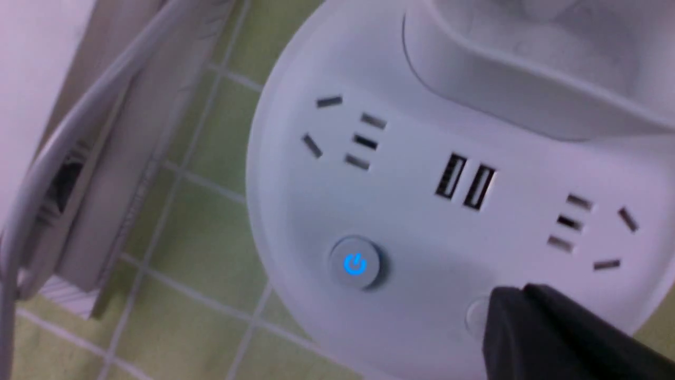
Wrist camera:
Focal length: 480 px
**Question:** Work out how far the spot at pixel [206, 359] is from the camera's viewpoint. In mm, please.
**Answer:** 184mm.

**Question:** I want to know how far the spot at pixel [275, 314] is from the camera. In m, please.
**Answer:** 0.180m.

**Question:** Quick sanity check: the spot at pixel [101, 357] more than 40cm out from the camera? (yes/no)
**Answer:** No.

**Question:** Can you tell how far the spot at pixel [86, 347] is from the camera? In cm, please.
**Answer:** 18.8cm.

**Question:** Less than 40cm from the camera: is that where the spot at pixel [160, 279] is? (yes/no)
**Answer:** Yes.

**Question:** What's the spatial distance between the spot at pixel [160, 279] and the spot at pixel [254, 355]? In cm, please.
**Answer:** 4.6cm.

